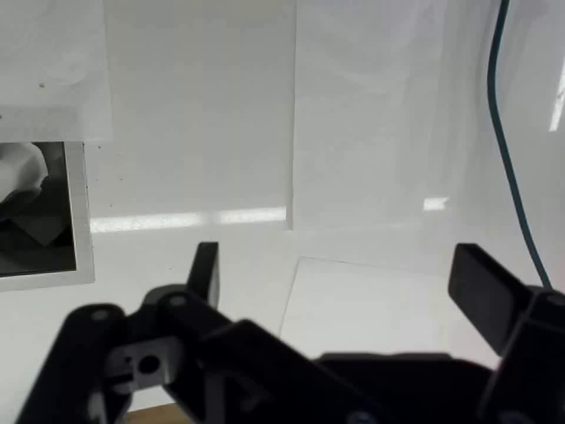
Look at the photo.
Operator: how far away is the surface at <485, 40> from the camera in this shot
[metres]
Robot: 0.540 m
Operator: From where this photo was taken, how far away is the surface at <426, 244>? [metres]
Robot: 0.604 m
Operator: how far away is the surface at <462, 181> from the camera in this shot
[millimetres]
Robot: 591 mm
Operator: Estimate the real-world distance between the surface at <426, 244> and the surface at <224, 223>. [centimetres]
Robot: 28.5 cm
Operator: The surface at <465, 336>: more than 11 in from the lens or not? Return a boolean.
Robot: true
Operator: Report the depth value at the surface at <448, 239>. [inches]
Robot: 24.2 in
